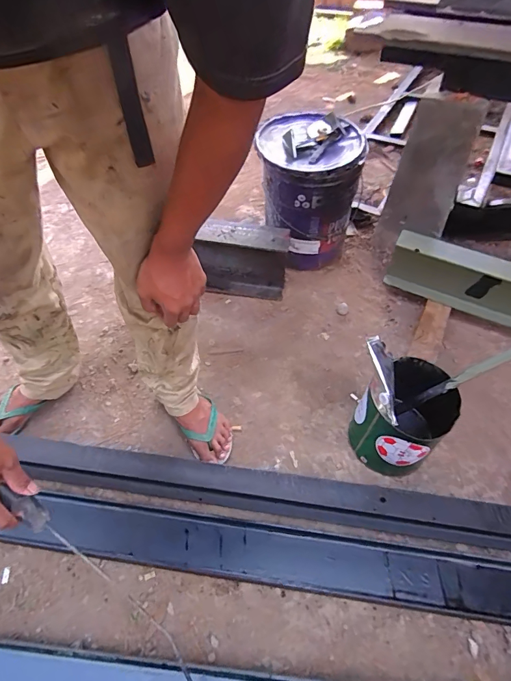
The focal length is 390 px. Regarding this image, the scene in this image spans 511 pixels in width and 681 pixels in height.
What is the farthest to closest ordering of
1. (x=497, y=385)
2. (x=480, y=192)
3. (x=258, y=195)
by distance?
(x=258, y=195), (x=480, y=192), (x=497, y=385)

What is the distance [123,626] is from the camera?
715 mm

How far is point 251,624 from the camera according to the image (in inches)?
28.24

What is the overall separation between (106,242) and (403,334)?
86.4cm

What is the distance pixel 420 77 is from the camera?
2.319 meters

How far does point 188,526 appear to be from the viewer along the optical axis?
776 mm

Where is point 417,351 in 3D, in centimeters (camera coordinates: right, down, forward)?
(44.8, 3.1, 108.7)

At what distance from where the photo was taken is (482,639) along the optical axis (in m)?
0.717

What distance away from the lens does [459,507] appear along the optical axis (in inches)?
29.03

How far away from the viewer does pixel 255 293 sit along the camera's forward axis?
125.3 cm

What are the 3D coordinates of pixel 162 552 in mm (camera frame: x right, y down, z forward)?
(-175, 400, 744)

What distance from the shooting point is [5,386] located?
104.6 centimetres

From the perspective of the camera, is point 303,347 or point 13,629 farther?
point 303,347

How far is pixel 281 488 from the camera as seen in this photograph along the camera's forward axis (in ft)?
2.476

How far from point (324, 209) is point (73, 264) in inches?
33.12

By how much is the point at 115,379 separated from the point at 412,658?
2.856 ft

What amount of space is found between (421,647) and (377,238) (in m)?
1.112

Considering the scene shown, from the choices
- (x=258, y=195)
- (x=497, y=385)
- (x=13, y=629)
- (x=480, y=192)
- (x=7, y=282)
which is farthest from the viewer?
(x=258, y=195)

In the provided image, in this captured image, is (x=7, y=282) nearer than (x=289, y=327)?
Yes

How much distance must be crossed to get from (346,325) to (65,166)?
33.58 inches

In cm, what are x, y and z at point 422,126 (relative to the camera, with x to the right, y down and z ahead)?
(47.5, -60.8, 111.7)

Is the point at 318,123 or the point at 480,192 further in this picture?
the point at 480,192

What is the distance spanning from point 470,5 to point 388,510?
42.33 inches
